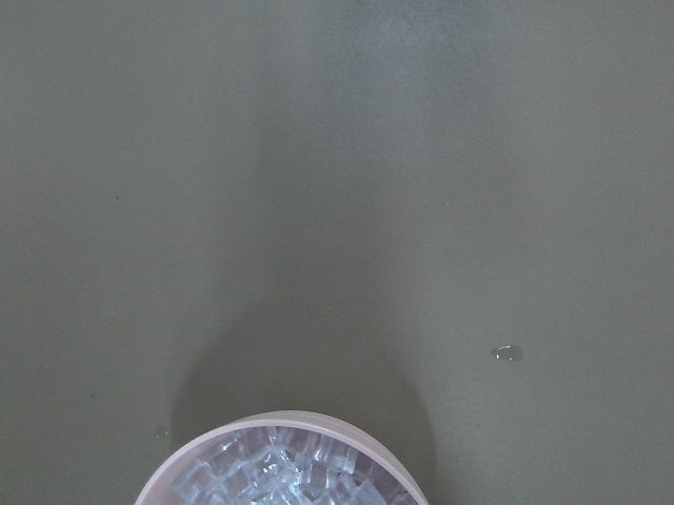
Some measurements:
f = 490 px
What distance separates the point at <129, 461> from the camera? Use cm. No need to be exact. Its depth is about 39 cm.
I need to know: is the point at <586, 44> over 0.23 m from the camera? Yes
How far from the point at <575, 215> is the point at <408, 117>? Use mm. 137 mm
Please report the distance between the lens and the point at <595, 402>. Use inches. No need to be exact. Roughly 13 in.
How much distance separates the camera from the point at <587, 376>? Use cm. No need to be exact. Around 34 cm.
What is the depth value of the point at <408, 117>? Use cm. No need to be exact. Maybe 36 cm.
